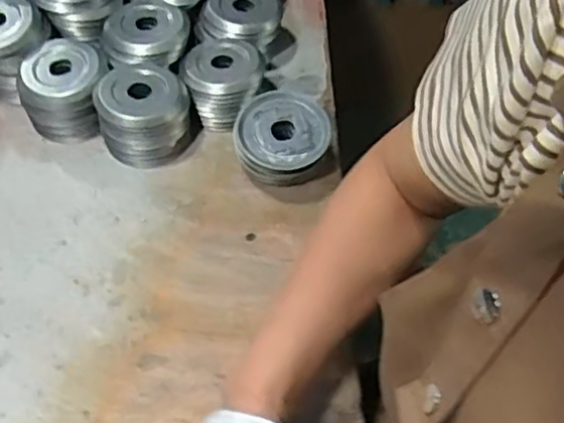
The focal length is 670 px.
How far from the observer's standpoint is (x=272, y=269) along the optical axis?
1.938 feet

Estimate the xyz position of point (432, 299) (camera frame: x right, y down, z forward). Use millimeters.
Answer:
(76, 44, 338)

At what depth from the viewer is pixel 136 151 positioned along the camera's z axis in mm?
653

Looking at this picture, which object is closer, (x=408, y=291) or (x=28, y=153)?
(x=408, y=291)

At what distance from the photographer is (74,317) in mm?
554

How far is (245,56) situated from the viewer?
691mm

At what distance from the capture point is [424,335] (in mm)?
348

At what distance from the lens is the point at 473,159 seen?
321 mm

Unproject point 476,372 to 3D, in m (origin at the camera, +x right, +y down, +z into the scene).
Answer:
(0.085, 0.070, 0.294)

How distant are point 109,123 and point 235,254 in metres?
0.18

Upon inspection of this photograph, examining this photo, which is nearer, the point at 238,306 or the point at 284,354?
the point at 284,354

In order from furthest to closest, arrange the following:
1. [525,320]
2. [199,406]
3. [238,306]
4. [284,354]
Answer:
[238,306], [199,406], [284,354], [525,320]

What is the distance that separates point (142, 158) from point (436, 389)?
1.386 ft

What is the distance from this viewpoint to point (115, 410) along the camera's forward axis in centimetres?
50.7

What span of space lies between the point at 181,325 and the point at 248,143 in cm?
18.3

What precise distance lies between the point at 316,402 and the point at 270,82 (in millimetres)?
384

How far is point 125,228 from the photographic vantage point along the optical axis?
0.62 metres

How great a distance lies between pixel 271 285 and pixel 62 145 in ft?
0.91

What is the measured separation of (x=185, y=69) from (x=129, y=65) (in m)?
0.06

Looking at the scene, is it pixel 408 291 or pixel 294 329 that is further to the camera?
pixel 294 329

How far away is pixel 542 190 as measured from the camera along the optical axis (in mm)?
263

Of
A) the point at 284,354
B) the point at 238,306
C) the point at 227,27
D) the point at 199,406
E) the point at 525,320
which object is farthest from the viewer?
the point at 227,27

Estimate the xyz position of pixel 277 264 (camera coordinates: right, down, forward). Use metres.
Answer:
(-0.004, 0.047, 0.595)
